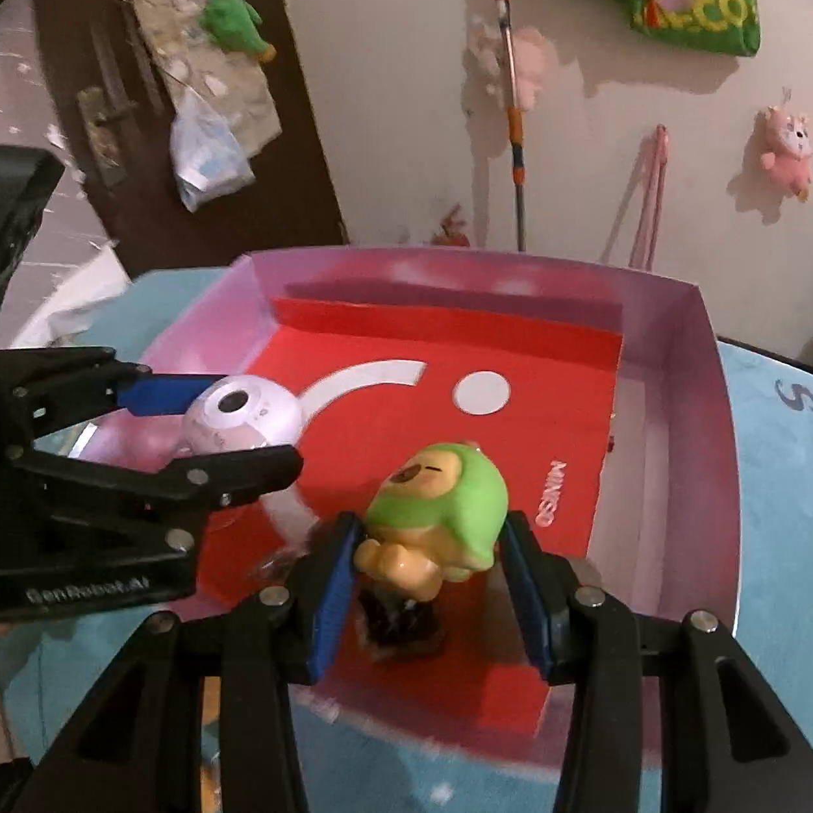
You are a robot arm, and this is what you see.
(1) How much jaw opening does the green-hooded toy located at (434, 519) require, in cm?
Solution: 3.5 centimeters
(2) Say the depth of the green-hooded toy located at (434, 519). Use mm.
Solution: 99 millimeters
